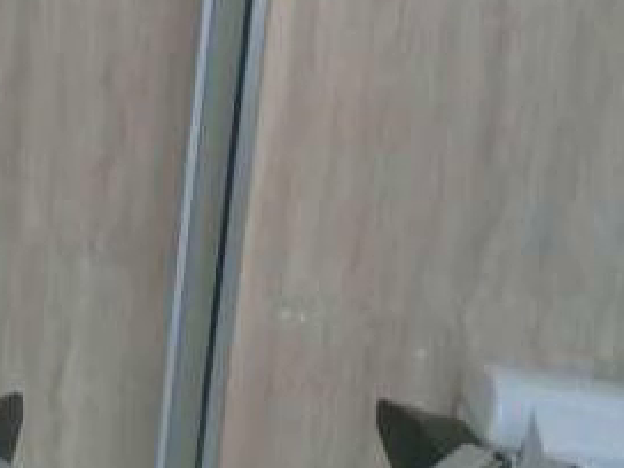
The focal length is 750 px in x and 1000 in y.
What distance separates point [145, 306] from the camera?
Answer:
121.5cm.
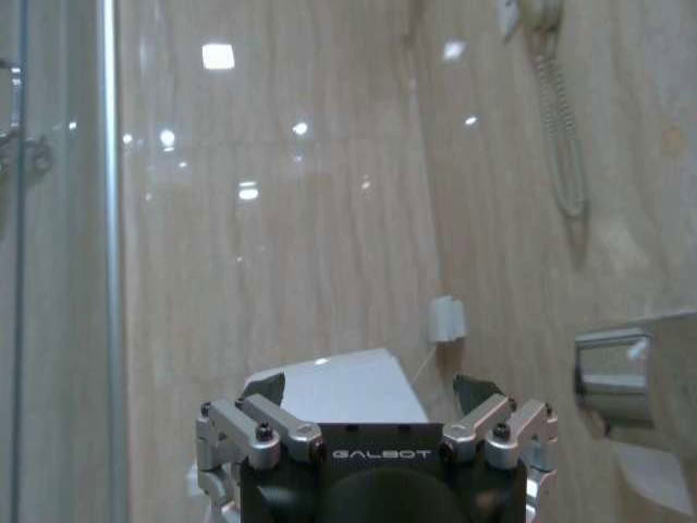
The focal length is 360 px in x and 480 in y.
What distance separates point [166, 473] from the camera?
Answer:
106.4cm.
